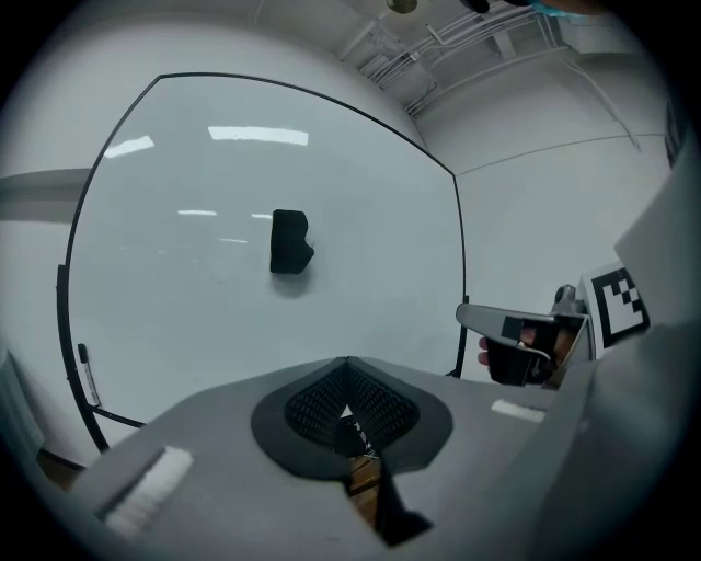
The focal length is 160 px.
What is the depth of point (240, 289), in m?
0.252
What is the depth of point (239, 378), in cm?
23.9
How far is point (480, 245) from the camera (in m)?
1.002
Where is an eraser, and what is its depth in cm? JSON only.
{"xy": [290, 242], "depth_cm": 26.0}
